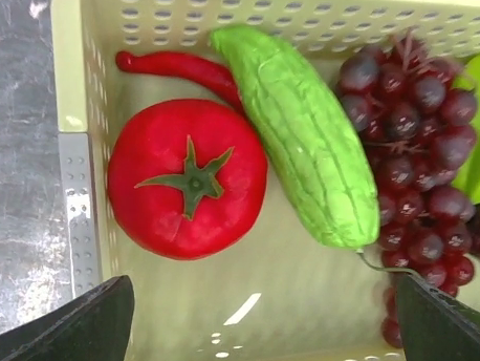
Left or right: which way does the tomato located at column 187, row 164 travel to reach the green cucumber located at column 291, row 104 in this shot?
Right.

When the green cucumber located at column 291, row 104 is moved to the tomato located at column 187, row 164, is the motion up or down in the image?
Down.

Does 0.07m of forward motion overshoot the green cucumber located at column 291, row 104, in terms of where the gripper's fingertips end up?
No.

